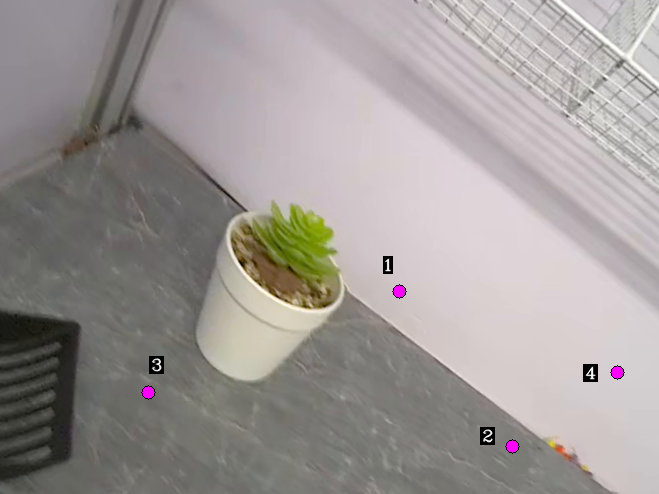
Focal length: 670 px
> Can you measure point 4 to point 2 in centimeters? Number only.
12.4
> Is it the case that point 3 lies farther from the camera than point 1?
no
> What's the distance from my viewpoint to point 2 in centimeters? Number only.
60.9
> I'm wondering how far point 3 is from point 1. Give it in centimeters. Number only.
29.5
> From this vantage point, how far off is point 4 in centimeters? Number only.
62.7
